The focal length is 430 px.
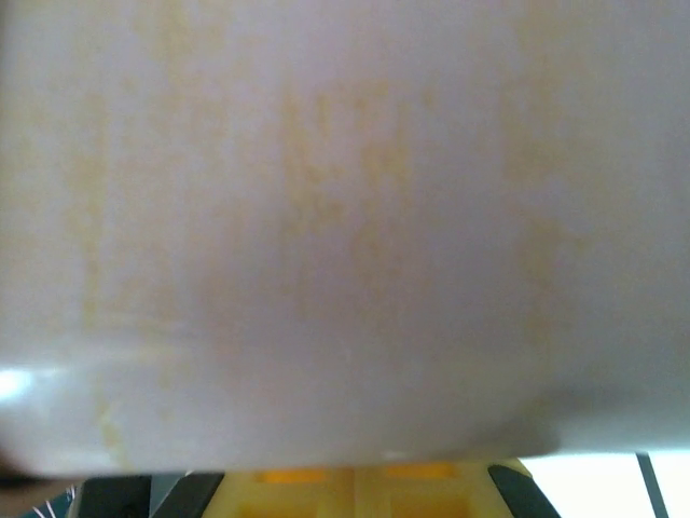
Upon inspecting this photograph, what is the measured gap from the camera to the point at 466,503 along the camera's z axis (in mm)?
57

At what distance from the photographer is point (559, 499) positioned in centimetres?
15.1

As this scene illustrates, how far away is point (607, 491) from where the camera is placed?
5.30 inches

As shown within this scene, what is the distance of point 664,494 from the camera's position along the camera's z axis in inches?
4.71

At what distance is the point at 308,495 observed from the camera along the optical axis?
0.06 m

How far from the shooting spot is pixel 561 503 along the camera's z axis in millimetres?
150

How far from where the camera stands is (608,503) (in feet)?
0.44

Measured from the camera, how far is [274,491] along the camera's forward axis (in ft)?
0.20

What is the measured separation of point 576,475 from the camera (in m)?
0.14
